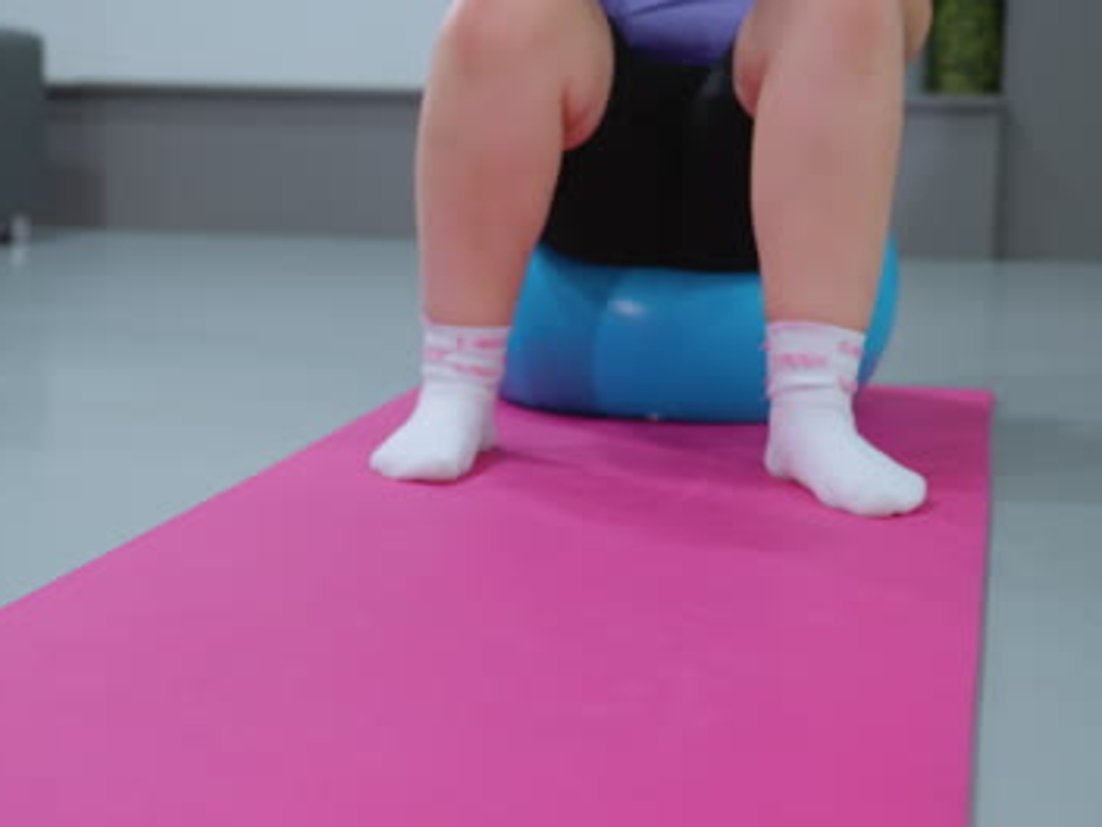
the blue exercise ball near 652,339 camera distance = 285 cm
